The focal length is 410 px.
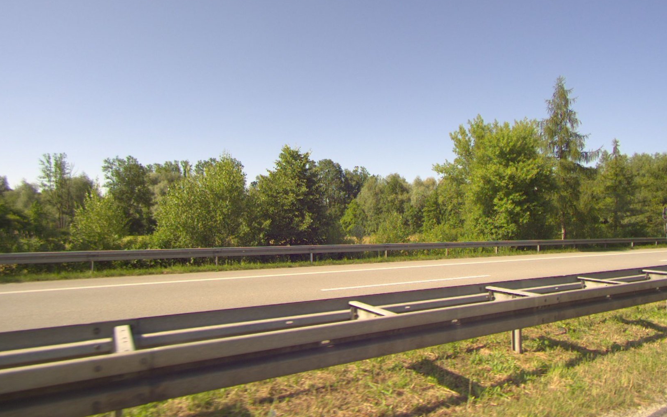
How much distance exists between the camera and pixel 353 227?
2240 cm

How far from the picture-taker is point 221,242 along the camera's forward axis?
675 inches

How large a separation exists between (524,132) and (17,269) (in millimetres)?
28023

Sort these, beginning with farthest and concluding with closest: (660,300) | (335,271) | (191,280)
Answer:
(335,271) > (191,280) > (660,300)

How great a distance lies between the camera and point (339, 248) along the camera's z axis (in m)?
17.7

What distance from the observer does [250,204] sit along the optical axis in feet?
57.3

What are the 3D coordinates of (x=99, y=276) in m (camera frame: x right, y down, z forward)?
(-6.80, 1.90, 11.54)

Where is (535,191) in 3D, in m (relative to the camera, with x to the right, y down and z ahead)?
(13.09, -1.08, 26.75)

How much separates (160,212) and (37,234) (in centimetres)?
439

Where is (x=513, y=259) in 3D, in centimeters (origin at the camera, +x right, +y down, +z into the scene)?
(765, 208, 1754)

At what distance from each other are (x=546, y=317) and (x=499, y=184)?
24568 mm

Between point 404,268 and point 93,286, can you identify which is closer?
point 93,286

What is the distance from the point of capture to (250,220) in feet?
57.9

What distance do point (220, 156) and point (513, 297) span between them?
51.6 ft

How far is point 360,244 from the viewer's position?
60.1 feet

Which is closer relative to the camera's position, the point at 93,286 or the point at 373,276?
the point at 93,286

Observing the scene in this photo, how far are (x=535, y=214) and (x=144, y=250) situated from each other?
2332 centimetres

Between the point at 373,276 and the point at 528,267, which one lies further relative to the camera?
the point at 528,267

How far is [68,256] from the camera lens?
1234 centimetres

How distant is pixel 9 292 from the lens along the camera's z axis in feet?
28.0

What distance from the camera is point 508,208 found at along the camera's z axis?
26696 millimetres

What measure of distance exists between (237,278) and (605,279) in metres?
8.47

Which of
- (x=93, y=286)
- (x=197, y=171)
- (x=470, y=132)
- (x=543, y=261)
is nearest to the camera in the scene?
(x=93, y=286)
